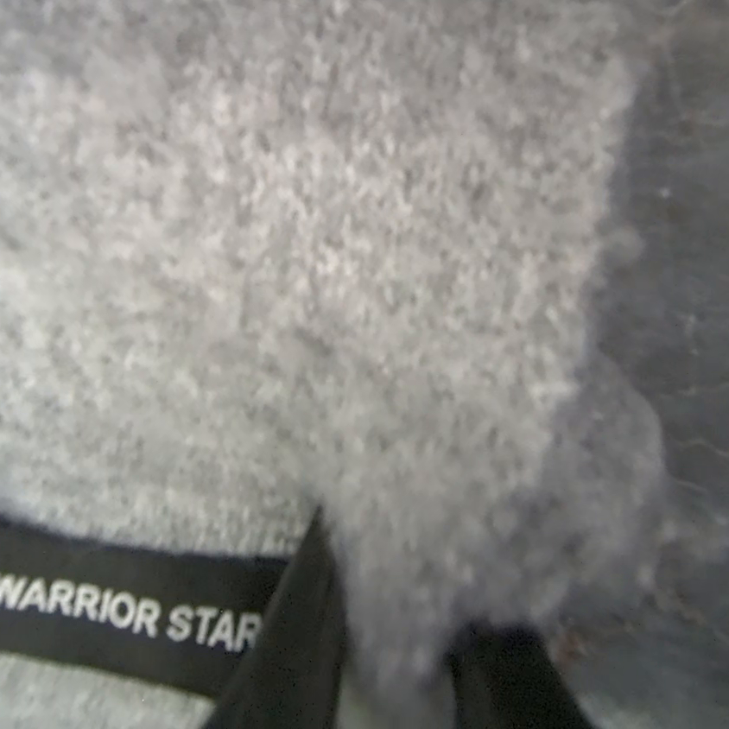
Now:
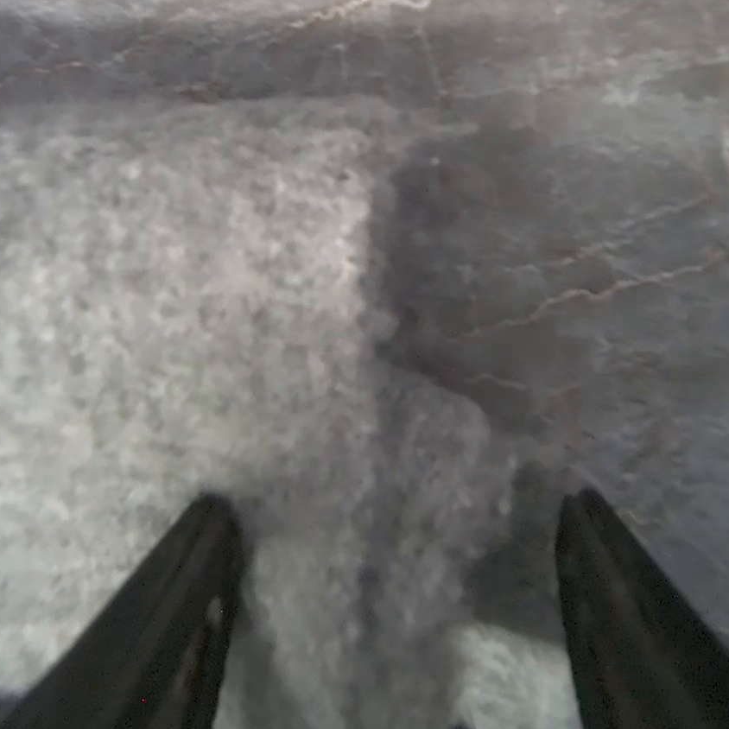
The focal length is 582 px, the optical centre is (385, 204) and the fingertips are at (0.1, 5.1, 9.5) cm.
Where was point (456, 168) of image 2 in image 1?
[690, 204]
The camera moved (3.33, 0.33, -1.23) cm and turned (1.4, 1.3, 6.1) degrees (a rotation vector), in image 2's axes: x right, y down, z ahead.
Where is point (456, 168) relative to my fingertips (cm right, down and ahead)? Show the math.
In image 1: (690, 204)
Lens distortion: small
Corrected for the turn = (690, 204) rotated by (-1.4, -1.3, -6.1) degrees = (672, 187)
Disparity in x = 672 − 456 = 216 px
Pixels from centre = 672 − 385 = 287 px
Depth = (focal length × move right − pixels from centre × move ahead) ÷ disparity = (582 × 3.33 − 287 × (-1.23)) ÷ 216 = (1938.06 − (-353.01)) ÷ 216 = 2291.07 ÷ 216 = 10.6 cm
Right of the camera = (x − centre x) × depth ÷ focal length = (456 − 385) × 10.6 ÷ 582 = 1.3 cm
Down from the camera = (y − centre y) × depth ÷ focal length = (168 − 204) × 10.6 ÷ 582 = -0.7 cm
Offset = (right, down, depth) − fingertips = (1.3, -0.7, 10.6) − (0.1, 5.1, 9.5) = (1.2, -5.8, 1.1) cm
Between the fingers? no
